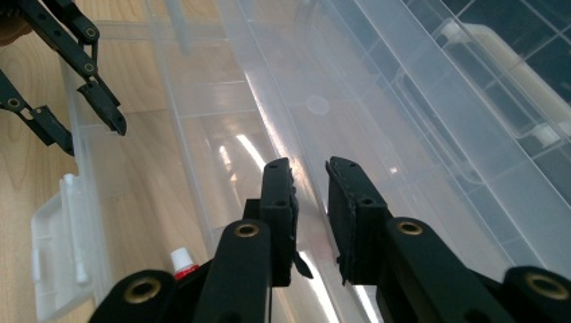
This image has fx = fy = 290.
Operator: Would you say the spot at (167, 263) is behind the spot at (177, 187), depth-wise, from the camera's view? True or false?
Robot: false
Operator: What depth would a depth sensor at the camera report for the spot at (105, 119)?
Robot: The camera depth at the spot at (105, 119) is 19.7 centimeters.
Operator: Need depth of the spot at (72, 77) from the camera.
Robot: In camera coordinates, the spot at (72, 77) has a depth of 19.5 centimeters.
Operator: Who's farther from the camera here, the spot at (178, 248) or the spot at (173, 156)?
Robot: Looking at the spot at (178, 248) and the spot at (173, 156), the one further back is the spot at (173, 156).
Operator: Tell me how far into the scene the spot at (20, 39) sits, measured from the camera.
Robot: In camera coordinates, the spot at (20, 39) has a depth of 31.5 centimeters.
